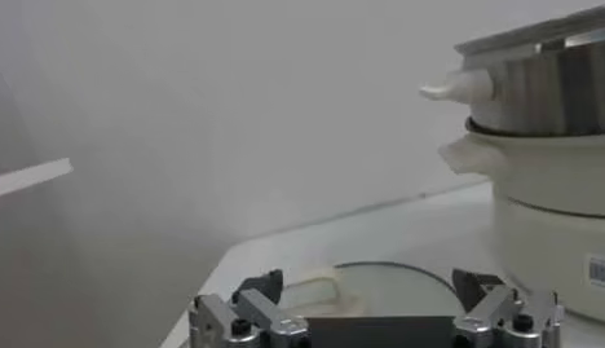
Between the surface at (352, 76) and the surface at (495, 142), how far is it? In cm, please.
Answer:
about 36.2 cm
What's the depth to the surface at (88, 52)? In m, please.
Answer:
about 0.676 m
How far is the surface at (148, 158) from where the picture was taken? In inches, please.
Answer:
about 27.9 in
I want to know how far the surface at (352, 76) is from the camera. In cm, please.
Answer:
about 64.6 cm
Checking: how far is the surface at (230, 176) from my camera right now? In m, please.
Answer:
about 0.703 m
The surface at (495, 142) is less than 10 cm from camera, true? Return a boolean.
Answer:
false
